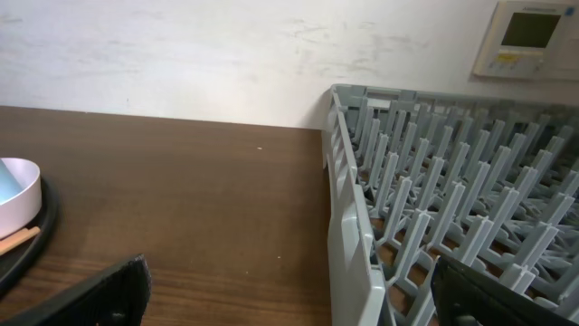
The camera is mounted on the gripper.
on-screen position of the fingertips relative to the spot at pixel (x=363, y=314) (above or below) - above
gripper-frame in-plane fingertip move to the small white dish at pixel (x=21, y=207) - left: 28 cm and down: 10 cm
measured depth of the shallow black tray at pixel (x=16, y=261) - 28 cm
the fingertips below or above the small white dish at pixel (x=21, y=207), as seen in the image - below
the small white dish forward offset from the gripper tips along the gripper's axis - 18 cm
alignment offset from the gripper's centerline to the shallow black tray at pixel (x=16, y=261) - left: 26 cm and down: 13 cm
